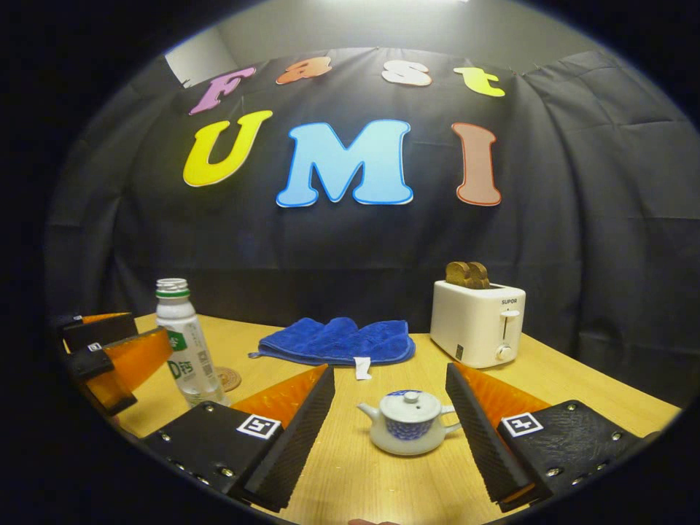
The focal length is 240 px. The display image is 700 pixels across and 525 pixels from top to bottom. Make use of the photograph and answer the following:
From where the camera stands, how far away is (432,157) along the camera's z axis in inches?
21.01

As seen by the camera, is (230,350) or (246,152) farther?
(246,152)

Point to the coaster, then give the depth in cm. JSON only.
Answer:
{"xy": [228, 378], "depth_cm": 29.4}

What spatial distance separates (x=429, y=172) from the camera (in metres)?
0.540

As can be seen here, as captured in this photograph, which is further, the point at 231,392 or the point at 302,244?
the point at 302,244

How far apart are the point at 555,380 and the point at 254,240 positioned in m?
0.756

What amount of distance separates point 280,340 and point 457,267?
40.2 centimetres

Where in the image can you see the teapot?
[408,432]

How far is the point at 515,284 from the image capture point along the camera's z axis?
1.801ft

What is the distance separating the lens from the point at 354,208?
574 mm

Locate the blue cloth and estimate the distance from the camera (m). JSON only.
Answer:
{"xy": [339, 341], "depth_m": 0.428}

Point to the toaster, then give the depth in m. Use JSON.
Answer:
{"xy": [476, 321], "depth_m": 0.313}

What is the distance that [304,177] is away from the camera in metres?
0.570

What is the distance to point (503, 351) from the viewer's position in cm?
28.7

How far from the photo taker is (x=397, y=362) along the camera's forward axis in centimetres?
35.7

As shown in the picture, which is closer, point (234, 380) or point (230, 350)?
point (234, 380)

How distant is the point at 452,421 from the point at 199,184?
2.889ft

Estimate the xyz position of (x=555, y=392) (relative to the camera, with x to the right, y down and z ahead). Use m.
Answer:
(0.260, 0.197, 0.160)

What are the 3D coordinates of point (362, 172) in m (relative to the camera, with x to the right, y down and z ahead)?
(0.024, -0.263, 0.556)

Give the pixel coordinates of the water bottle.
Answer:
[186, 346]

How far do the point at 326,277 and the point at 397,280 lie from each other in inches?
7.45

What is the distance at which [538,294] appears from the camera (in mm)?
493
